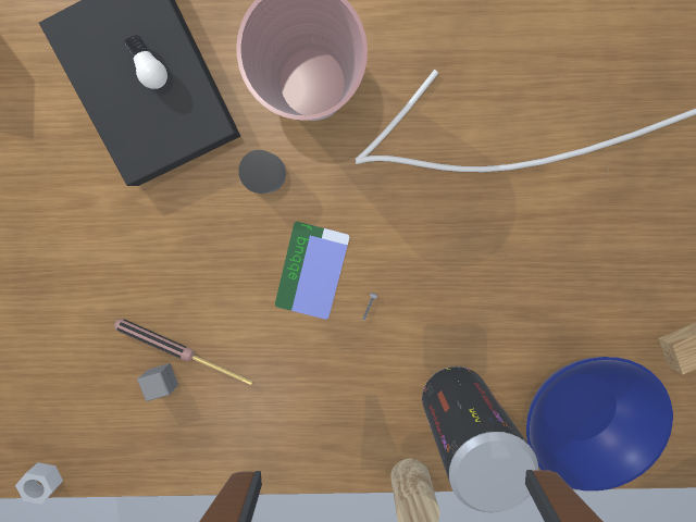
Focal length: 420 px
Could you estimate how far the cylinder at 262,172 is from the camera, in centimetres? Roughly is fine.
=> Approximately 36 cm.
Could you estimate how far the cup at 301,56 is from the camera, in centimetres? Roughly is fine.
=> Approximately 37 cm.
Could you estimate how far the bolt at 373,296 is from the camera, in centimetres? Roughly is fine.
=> Approximately 40 cm.
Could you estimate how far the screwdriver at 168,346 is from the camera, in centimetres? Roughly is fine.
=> Approximately 40 cm.
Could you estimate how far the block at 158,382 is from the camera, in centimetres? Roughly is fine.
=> Approximately 40 cm.
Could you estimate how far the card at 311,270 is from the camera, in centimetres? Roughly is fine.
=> Approximately 40 cm.
